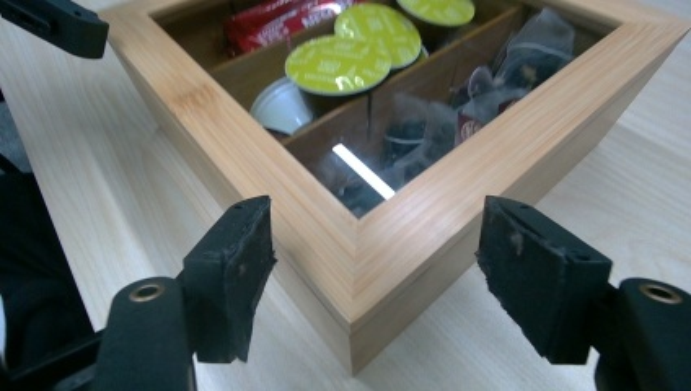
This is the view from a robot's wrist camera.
**Question:** Can you tell how far the capsules at 338,62 is from the camera? Use inches. Round it. Reply in plain English.
**Answer:** Depth: 7 in.

**Question:** Report the depth value at the spot at 320,77. Use inches. Round it. Reply in plain English.
**Answer:** The spot at 320,77 sits about 7 in away.

**Question:** Taking depth into account, what's the distance between the capsules at 338,62 and the spot at 189,33? Use inches. Round it. Reply in plain English.
**Answer:** The distance is about 5 in.

**Question:** Give me the depth of the spot at 439,142. Use inches. Round it. Reply in plain English.
**Answer:** It's roughly 6 in from the lens.

